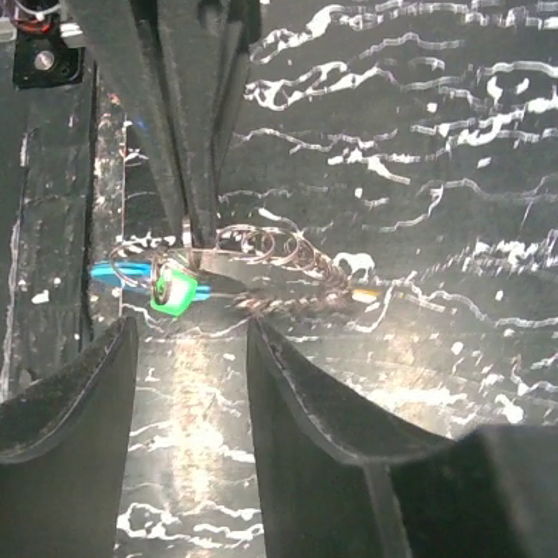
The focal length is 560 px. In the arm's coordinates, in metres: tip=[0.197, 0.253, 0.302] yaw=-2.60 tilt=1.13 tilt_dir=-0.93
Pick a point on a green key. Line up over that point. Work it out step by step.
Green key: pixel (182, 281)
Going straight down, the gripper lands at: (276, 380)
Gap right in the image: about -0.013 m
Gap up in the image: about 0.023 m
Image right, in the arm's axes = (cos(yaw), sin(yaw)) = (cos(-2.60), sin(-2.60)) = (-0.857, -0.516)
Image up, in the arm's axes = (-sin(yaw), cos(yaw)) = (0.516, -0.857)
Move = gap right * image right + gap up * image up = -0.013 * (-0.857, -0.516) + 0.023 * (0.516, -0.857) = (0.023, -0.013) m
Goal = tip + move = (0.197, 0.253) + (0.023, -0.013) = (0.220, 0.240) m
Length of the move = sqrt(0.023^2 + (-0.013)^2) = 0.026 m
Lined up before the move (within 0.02 m)? 0.026 >= 0.02, so no
